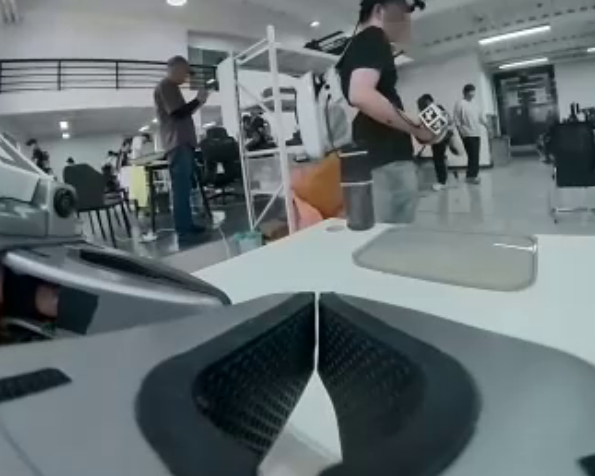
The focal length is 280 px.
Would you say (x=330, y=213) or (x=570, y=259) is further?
(x=330, y=213)

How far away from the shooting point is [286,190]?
218.7 centimetres

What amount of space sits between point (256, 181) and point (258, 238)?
0.544 metres

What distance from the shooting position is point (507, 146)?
4959 mm

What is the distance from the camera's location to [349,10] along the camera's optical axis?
301.0 cm

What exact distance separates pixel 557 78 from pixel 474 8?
115.10 inches

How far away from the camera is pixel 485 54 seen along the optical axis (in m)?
4.390

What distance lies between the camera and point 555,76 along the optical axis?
12.355ft

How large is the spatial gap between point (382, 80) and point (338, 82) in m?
0.242

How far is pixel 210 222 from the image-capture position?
3.306m

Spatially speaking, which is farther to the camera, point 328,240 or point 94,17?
point 94,17

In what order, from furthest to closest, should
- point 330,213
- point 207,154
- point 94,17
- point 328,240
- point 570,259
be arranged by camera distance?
point 94,17 > point 207,154 > point 330,213 > point 328,240 > point 570,259

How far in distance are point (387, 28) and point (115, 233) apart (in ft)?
11.319

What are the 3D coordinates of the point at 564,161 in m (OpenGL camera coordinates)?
(2.640, 0.573, -1.993)

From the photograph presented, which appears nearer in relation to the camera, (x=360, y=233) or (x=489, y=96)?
(x=360, y=233)

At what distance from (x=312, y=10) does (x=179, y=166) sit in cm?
255.6

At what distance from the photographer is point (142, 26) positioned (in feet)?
19.258

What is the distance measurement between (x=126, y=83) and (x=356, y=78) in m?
8.151

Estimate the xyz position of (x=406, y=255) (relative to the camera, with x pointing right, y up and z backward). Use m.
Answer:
(0.234, -0.045, -0.592)

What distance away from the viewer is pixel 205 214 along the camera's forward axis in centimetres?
362.8

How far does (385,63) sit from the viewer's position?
90.0 centimetres

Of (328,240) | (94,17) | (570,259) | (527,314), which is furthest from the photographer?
(94,17)

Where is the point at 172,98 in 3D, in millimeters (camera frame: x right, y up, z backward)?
(-1133, 1156, -2128)
